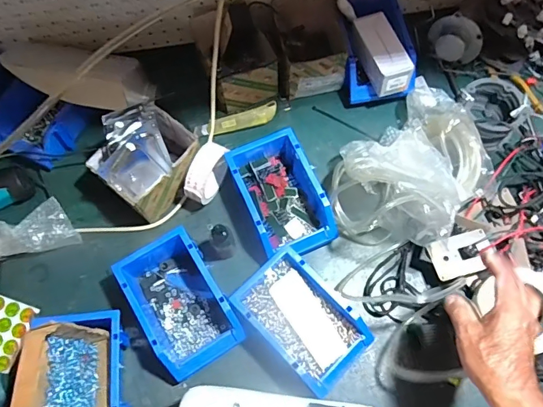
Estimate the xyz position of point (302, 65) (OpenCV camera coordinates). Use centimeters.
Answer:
(4.9, -22.1, 70.8)

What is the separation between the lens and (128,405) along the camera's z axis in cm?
62.1

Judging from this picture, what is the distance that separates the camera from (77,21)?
72.9cm

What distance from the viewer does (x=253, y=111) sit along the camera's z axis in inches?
30.01

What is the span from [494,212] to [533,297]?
0.199 meters

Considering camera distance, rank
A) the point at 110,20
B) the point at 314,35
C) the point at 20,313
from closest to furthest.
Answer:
the point at 20,313
the point at 110,20
the point at 314,35

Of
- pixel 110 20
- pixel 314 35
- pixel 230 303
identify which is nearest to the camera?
pixel 230 303

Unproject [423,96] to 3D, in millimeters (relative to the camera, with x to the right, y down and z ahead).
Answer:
(254, -178, 735)

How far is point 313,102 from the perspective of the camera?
78.9cm

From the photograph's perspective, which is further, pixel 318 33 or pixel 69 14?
pixel 318 33

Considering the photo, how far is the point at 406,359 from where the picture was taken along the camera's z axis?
0.638 metres

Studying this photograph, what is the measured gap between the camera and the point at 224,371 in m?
0.658

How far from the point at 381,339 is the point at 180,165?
15.57 inches

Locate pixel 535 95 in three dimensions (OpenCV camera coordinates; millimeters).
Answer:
(469, -192, 783)

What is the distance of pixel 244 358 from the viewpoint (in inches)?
25.69

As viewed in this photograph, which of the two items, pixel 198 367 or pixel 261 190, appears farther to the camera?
pixel 261 190

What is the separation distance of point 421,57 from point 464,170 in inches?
10.54

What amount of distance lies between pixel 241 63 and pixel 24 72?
1.148ft

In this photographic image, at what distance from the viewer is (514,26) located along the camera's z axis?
2.429ft

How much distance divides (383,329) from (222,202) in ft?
1.052

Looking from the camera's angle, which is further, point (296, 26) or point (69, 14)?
point (296, 26)

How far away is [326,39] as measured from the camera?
81.3cm

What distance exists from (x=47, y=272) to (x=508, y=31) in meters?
0.848
